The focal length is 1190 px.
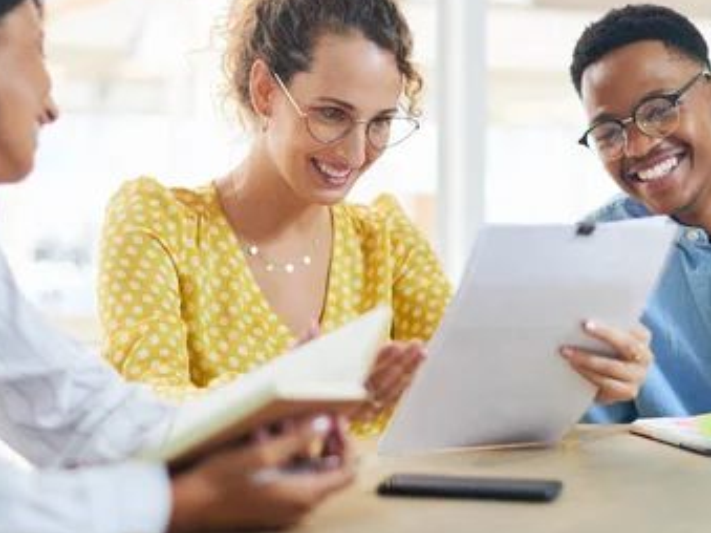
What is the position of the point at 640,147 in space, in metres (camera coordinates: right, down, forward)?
(0.47, -0.20, 1.97)

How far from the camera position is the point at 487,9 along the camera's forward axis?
2.99m

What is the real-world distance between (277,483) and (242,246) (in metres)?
1.01

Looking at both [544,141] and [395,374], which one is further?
[544,141]

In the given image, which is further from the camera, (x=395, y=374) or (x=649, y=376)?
(x=649, y=376)

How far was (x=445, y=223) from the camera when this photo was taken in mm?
2959

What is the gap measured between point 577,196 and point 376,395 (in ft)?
6.00

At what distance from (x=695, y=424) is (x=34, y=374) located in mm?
892

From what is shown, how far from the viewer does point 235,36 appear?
211 centimetres

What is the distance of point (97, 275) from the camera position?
1.86m

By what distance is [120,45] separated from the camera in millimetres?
2777

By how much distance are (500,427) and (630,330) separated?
215mm

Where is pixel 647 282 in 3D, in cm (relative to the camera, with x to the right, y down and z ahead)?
(36, 2, 150)

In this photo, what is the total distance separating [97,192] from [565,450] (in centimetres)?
155

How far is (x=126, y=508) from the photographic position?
1000mm

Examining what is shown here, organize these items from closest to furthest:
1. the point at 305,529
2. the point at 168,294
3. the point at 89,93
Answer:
the point at 305,529 → the point at 168,294 → the point at 89,93

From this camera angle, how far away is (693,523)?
1130 mm

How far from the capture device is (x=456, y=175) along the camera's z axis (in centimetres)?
294

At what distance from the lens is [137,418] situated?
1.28 m

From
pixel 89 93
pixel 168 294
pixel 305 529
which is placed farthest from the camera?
pixel 89 93

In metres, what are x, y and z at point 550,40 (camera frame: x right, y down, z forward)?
(0.52, -0.60, 3.17)

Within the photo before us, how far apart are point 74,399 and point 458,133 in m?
1.82

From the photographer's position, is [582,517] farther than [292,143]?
No
